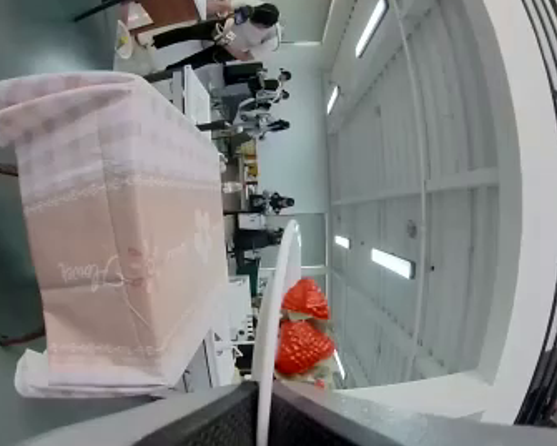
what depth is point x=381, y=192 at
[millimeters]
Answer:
3656mm
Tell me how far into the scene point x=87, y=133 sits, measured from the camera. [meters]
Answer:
0.395m
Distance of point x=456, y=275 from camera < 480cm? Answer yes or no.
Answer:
yes
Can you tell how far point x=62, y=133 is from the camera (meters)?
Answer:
0.393m
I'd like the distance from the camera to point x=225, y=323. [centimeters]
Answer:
158.8cm
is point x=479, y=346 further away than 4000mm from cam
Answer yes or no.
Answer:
no
